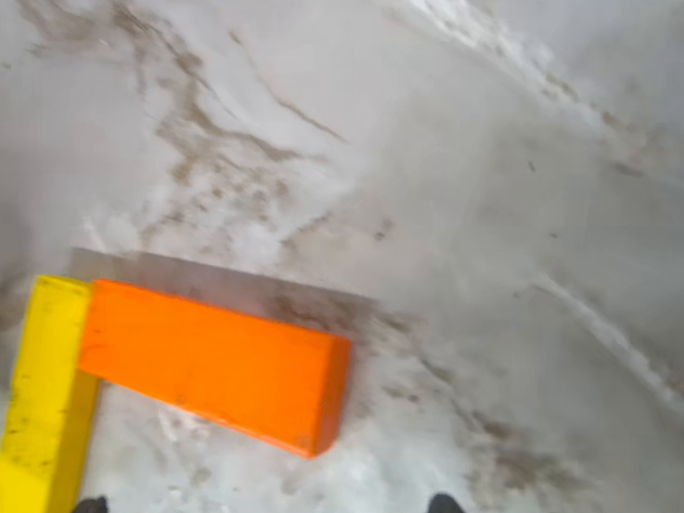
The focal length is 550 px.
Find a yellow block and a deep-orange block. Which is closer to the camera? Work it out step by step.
Yellow block: pixel (36, 481), depth ~ 18.1 cm
Deep-orange block: pixel (258, 373), depth ~ 14.7 cm
Depths: 14.7 < 18.1
Closer: deep-orange block
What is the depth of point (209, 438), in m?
0.168
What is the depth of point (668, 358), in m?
0.116
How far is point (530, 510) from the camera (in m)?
0.123
